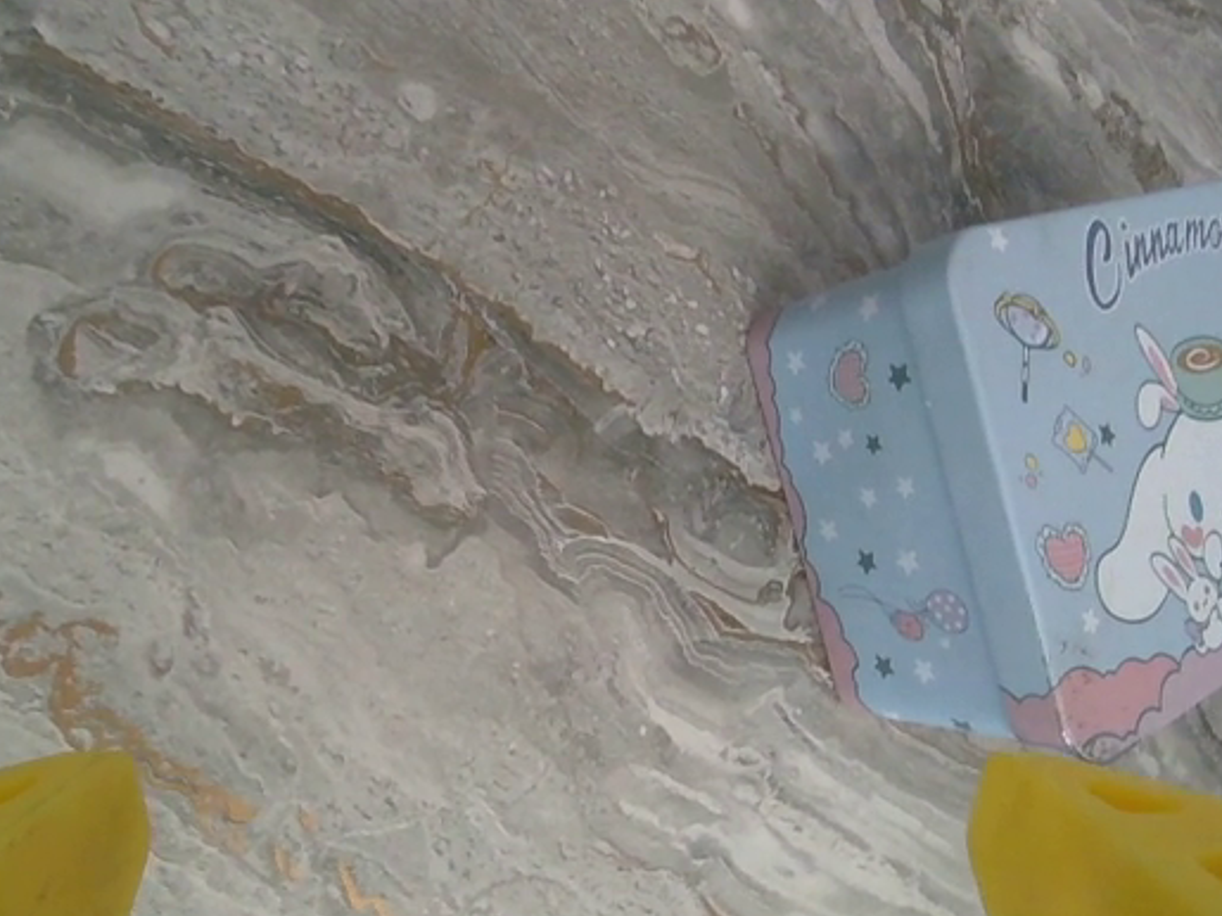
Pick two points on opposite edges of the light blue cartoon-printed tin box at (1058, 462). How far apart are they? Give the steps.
True size ≈ 12.6 cm
Opposite edges: (1012, 223), (1114, 752)
Size in the image = sqrt((1114 - 1012)^2 + (752 - 223)^2) = 539 px
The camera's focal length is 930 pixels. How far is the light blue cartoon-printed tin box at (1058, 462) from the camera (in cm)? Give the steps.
Distance from the camera = focal length * true size / size in the image = 930 * 12.6 / 539 = 21.7 cm
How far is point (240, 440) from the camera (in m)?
0.206
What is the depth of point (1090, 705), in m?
0.213
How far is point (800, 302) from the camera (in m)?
0.261
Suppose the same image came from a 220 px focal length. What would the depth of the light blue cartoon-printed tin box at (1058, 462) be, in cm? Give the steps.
Distance from the camera = focal length * true size / size in the image = 220 * 12.6 / 539 = 5.1 cm
